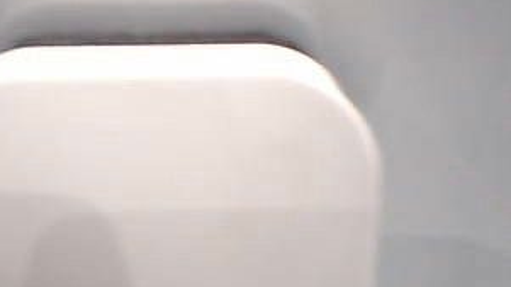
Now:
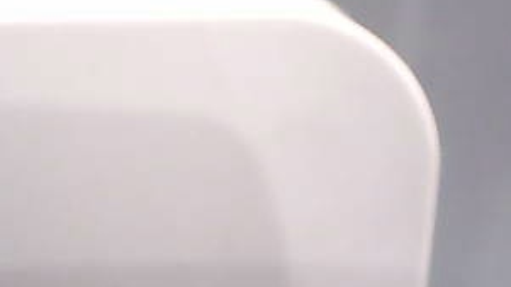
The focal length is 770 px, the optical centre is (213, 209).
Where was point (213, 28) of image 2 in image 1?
moved
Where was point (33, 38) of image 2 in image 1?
moved
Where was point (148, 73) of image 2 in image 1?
moved
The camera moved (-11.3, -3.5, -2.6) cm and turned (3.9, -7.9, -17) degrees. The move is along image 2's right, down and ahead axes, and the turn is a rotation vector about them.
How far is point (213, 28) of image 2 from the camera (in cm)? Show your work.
Same point in image 1: it moved, so can't triangulate
Estimated depth ≈ 6.7 cm
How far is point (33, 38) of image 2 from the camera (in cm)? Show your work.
Same point in image 1: it moved, so can't triangulate
Estimated depth ≈ 6.7 cm
